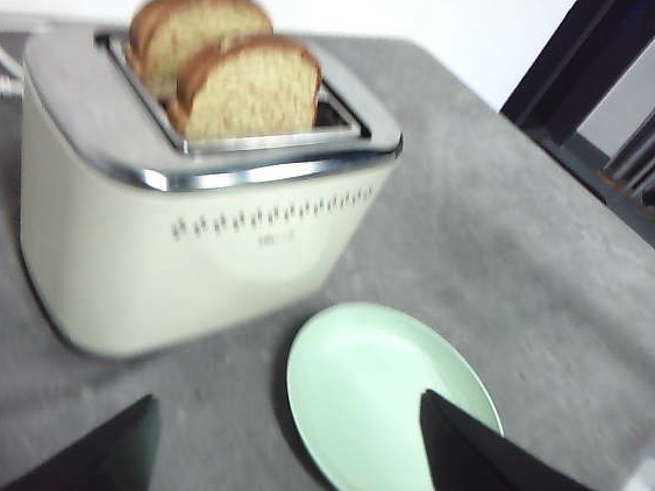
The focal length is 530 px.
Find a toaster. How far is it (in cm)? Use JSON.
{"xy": [162, 239], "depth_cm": 30.3}
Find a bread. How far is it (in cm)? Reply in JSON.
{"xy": [250, 86], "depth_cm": 32.2}
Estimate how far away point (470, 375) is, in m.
0.505
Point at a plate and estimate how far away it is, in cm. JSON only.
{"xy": [364, 361], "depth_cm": 49.3}
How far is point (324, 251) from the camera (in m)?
0.433
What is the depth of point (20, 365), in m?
0.372
